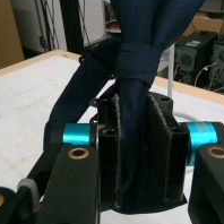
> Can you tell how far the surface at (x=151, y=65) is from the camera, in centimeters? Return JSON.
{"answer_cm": 10}
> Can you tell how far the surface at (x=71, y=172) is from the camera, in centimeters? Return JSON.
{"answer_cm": 6}
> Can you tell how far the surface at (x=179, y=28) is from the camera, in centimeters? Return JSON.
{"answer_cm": 10}
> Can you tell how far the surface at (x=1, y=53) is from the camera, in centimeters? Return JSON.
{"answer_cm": 196}
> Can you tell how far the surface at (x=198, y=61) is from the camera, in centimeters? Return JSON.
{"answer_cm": 159}
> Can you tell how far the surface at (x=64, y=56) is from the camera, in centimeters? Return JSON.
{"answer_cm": 71}
